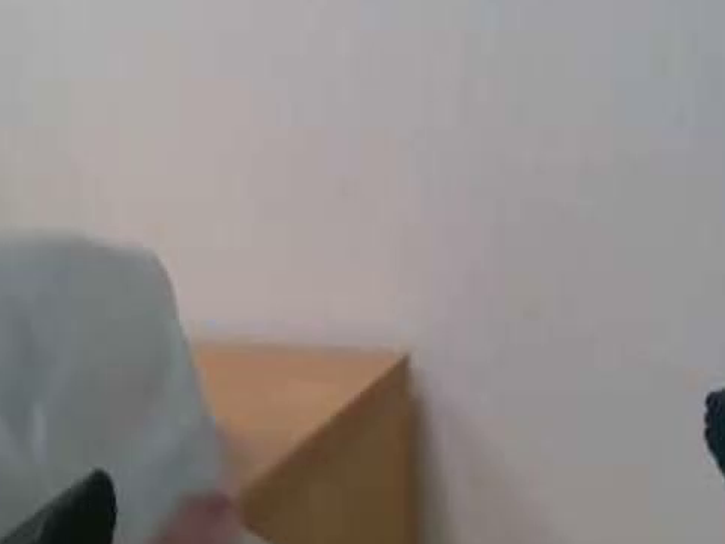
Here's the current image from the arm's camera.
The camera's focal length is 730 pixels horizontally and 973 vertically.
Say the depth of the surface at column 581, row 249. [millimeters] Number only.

345

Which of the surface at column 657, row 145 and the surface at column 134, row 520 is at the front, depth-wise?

surface at column 134, row 520

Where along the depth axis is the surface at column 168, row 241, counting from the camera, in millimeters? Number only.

448

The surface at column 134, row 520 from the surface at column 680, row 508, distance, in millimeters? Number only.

260

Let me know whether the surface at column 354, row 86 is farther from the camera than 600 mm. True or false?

False

